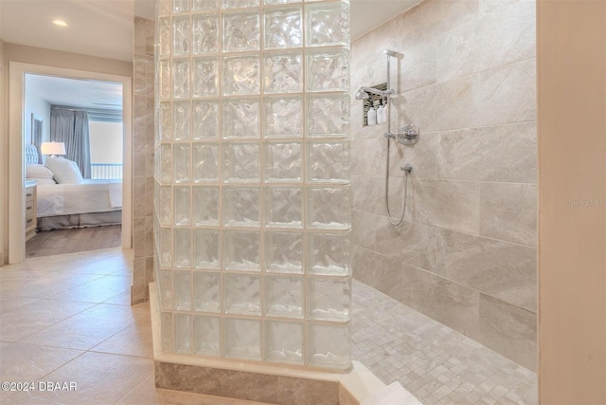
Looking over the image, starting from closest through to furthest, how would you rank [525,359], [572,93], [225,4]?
[572,93] < [225,4] < [525,359]

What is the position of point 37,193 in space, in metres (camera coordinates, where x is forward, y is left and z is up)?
(4.57, 3.85, 0.12)

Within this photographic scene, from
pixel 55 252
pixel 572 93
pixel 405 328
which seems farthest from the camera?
pixel 55 252

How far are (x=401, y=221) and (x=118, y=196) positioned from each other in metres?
5.02

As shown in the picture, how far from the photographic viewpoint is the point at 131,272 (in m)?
3.00

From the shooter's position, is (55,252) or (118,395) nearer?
(118,395)

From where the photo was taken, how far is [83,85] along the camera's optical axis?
5410 millimetres

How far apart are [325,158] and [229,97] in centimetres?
46

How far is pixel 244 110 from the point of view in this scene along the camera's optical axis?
1.27 meters

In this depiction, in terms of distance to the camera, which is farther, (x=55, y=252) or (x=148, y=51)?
(x=55, y=252)

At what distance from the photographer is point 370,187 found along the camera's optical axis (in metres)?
2.54

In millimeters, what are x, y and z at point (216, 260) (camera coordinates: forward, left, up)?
(1302, 358, -238)

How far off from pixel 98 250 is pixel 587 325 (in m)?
4.40

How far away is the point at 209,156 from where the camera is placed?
4.25 ft

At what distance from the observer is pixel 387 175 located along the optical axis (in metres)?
2.36

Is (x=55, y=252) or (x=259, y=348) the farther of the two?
(x=55, y=252)

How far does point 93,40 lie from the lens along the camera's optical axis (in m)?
3.02

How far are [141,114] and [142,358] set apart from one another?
1.62m

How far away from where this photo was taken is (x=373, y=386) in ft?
3.84

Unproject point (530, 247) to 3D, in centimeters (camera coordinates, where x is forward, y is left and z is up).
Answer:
(150, -108, -21)

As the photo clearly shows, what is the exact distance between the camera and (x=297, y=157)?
1.24 metres

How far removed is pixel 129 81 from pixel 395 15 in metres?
3.04

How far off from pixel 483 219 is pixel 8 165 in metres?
4.17
